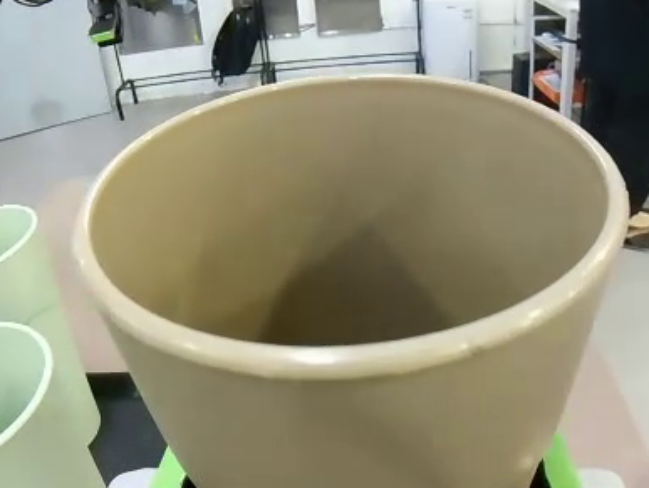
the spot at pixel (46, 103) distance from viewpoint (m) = 3.88
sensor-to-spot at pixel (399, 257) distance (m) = 0.13
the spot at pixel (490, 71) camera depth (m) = 3.85
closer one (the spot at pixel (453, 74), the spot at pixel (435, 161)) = spot at pixel (435, 161)
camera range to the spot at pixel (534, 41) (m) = 2.88
